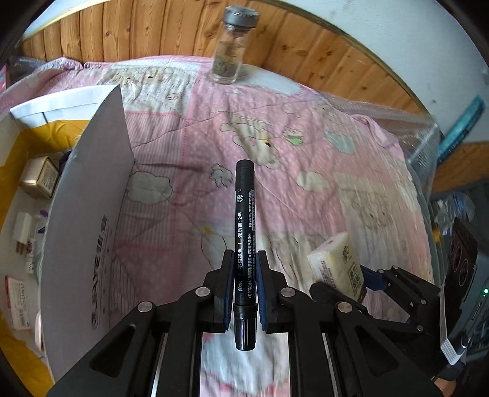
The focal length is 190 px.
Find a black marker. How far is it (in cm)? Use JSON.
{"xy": [245, 304], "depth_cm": 10.5}
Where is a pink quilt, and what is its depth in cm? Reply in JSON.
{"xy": [332, 173], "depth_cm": 32.3}
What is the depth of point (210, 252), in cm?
20.4
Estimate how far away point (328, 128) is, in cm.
39.4
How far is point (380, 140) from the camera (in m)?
0.476
